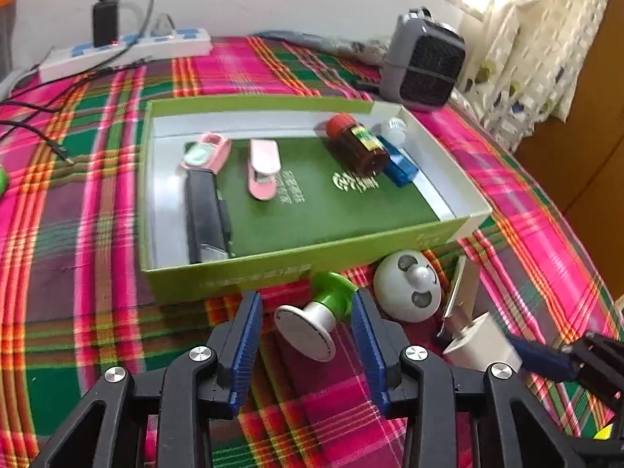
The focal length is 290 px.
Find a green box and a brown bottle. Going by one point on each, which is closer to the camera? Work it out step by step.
Green box: pixel (167, 117), depth ≈ 19.8 cm
Brown bottle: pixel (351, 143), depth ≈ 22.1 cm
Depths: 19.8 < 22.1
Answer: green box
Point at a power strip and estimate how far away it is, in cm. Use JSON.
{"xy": [188, 42], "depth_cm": 31.8}
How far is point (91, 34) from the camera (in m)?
0.319
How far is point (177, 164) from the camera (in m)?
0.194
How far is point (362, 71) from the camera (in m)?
0.434
